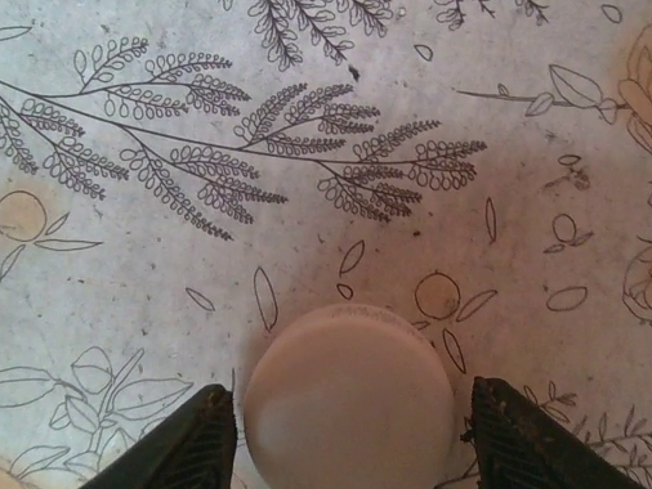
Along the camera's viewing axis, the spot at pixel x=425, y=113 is 100 millimetres out.
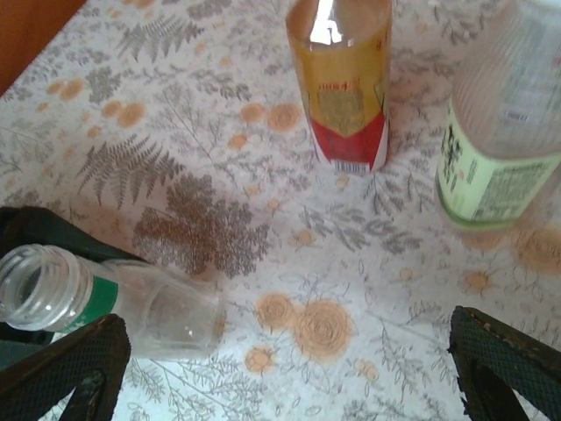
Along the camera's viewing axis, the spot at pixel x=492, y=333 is 75 millimetres out.
